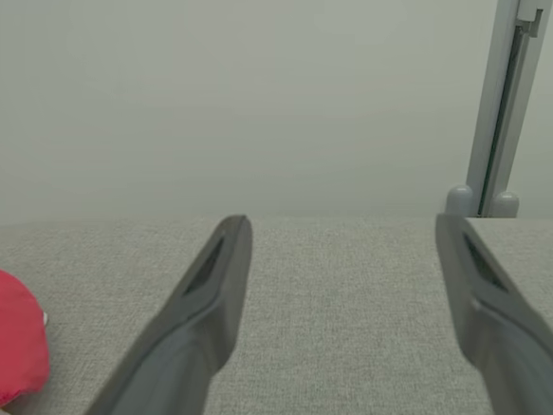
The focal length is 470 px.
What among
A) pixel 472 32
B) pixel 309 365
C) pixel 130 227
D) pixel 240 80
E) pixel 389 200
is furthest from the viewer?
pixel 389 200

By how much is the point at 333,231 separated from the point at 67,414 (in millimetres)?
218

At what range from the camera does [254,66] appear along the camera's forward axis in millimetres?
641

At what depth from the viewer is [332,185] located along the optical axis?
0.722m

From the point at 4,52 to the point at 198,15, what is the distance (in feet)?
0.882

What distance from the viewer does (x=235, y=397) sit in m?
0.238

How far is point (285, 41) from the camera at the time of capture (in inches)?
24.32

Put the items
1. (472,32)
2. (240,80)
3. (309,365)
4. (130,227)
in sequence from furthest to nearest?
(240,80), (472,32), (130,227), (309,365)

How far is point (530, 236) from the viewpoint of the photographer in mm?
358

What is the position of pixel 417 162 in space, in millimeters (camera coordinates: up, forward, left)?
(68, 685, -212)

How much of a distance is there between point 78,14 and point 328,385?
59.1 centimetres

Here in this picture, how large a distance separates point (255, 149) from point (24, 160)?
0.347 meters

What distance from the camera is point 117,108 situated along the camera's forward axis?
69.6 centimetres

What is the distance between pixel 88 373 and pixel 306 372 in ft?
0.373

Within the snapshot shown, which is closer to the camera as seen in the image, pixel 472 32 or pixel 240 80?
pixel 472 32

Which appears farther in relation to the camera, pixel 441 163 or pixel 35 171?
pixel 35 171

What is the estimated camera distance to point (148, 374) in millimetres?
69

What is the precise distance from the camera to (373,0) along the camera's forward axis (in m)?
0.577

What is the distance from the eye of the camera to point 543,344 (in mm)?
65

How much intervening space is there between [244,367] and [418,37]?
0.502 m

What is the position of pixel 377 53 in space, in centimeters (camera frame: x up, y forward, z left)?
(20.7, 61.0, -13.4)

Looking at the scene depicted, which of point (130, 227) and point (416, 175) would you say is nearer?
point (130, 227)

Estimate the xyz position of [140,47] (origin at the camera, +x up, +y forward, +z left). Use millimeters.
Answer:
(212, 647, 178)
